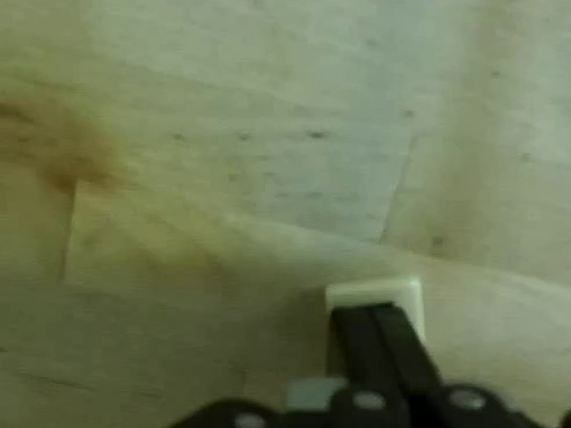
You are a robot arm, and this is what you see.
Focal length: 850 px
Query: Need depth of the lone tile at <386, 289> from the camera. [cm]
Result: 17.1 centimetres
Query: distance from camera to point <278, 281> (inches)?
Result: 6.8 inches
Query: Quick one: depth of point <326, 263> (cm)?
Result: 17.1 centimetres
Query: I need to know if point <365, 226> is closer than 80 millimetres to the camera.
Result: No
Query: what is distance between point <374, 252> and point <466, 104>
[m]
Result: 0.033 metres
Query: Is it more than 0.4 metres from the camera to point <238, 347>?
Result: No
